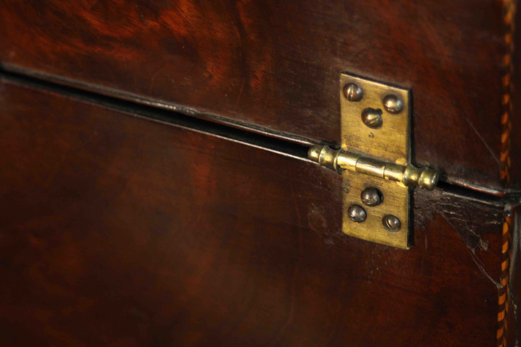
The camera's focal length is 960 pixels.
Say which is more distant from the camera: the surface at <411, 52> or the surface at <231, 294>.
surface at <231, 294>
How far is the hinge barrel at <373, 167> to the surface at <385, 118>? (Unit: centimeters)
1.5
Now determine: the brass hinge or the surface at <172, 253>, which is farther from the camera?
surface at <172, 253>
